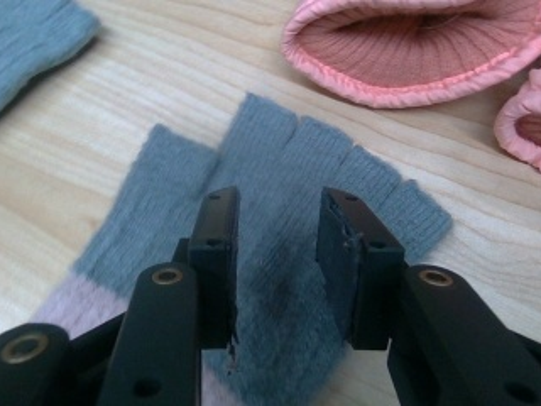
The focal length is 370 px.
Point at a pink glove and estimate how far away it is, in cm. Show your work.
Position in the image: (396, 53)
Opposite edges: (284, 54), (540, 54)
Size in pixels = 540 - 284 = 256 px
Physical size ~ 9.3 cm
Depth = focal length * physical size / size in pixels = 370 * 9.3 / 256 = 13.4 cm
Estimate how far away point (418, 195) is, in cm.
13.3
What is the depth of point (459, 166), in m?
0.153
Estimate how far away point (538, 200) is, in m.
0.146
